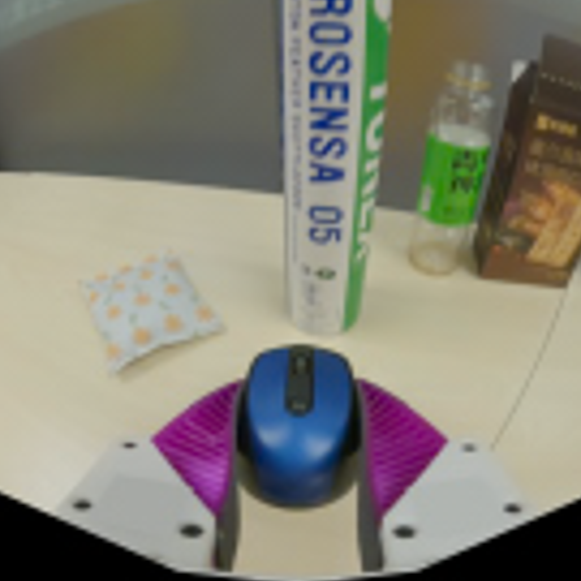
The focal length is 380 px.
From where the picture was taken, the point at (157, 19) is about 46 cm away.
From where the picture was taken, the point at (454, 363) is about 29 cm away.
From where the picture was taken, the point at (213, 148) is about 60 cm away.
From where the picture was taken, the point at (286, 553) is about 19 cm away.
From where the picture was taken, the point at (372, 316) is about 34 cm away.
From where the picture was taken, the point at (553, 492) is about 19 cm away.
